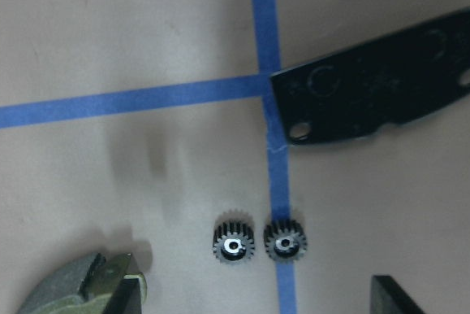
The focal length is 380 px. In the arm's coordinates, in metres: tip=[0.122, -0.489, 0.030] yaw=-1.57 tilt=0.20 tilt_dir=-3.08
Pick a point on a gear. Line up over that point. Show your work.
Gear: pixel (285, 239)
Where the gripper would land: (247, 242)
Offset right in the picture ~ 0.019 m
Offset up in the picture ~ -0.001 m
Picture right, in the arm's axes = (cos(yaw), sin(yaw)) = (cos(-1.57), sin(-1.57)) = (0.001, -1.000)
Picture up, in the arm's axes = (-sin(yaw), cos(yaw)) = (1.000, 0.001)
Move = offset right * picture right + offset up * picture up = 0.019 * (0.001, -1.000) + (-0.001) * (1.000, 0.001) = (-0.001, -0.019) m
Goal = tip + move = (0.122, -0.489) + (-0.001, -0.019) = (0.121, -0.508) m
Distance to move = sqrt((-0.001)**2 + (-0.019)**2) = 0.019 m
Already lined up (within 0.02 m)? 0.019 < 0.02, so yes
